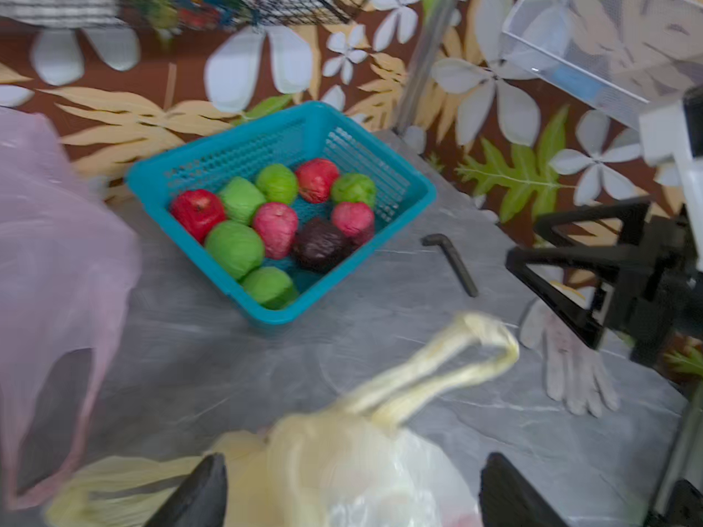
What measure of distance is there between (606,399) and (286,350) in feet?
1.541

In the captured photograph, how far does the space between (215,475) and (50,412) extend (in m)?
0.386

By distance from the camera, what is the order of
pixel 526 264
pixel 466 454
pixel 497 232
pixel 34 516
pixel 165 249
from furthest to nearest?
1. pixel 497 232
2. pixel 165 249
3. pixel 466 454
4. pixel 34 516
5. pixel 526 264

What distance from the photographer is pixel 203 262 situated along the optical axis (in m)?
0.382

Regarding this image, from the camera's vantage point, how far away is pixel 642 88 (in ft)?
1.770

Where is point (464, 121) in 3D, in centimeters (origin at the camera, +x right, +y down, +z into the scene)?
(23.6, -27.8, 78.2)

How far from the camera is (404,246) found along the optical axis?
63.1 cm

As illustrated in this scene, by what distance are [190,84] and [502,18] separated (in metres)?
0.536

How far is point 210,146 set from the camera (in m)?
0.495

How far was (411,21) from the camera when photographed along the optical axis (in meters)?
0.706

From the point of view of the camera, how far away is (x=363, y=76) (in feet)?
2.361

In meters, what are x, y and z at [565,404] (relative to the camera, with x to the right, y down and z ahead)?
(0.301, 0.186, 0.524)

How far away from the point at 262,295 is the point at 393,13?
53.9 centimetres

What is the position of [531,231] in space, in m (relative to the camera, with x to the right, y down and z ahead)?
(0.364, -0.060, 0.755)

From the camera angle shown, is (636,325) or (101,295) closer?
(636,325)

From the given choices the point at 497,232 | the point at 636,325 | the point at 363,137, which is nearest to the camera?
the point at 636,325

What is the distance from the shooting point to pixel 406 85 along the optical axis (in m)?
0.820

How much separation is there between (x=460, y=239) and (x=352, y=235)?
0.799ft

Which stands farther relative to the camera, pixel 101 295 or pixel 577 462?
pixel 577 462

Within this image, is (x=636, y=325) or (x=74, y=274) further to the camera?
(x=74, y=274)

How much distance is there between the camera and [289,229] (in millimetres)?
502

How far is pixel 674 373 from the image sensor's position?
64.8cm

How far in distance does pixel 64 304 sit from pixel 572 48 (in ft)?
2.468
